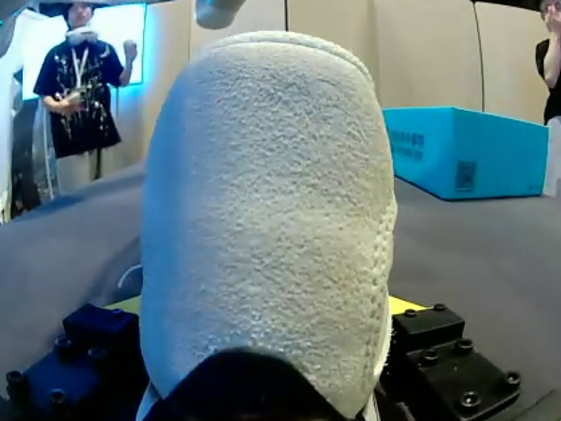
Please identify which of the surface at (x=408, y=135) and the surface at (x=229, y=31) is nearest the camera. surface at (x=408, y=135)
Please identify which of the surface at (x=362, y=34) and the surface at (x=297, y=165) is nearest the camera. surface at (x=297, y=165)
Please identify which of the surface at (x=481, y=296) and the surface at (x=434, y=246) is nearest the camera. surface at (x=481, y=296)
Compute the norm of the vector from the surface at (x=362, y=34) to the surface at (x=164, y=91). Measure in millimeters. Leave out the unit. 1450
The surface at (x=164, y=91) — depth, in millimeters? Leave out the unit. 1771
